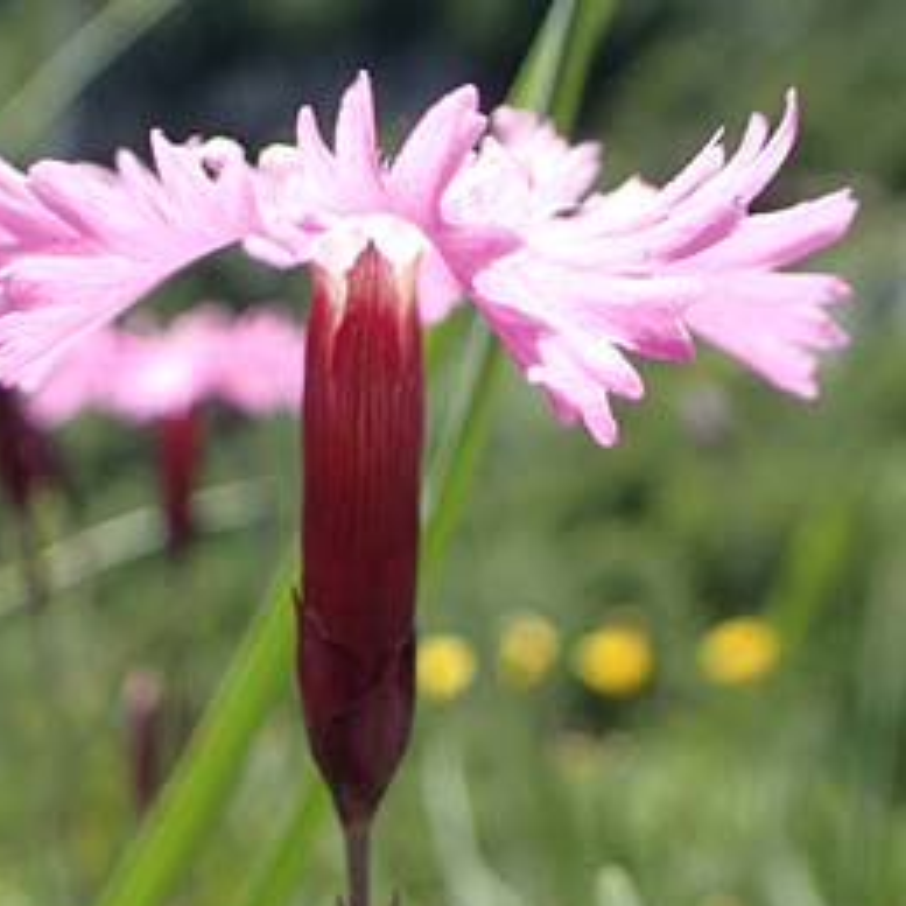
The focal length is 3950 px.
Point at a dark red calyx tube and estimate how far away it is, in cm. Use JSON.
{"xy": [362, 526], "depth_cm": 14.0}
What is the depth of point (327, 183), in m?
0.136
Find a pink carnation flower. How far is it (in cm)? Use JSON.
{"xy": [418, 222], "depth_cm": 13.5}
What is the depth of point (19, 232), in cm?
13.4
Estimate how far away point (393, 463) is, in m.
0.140
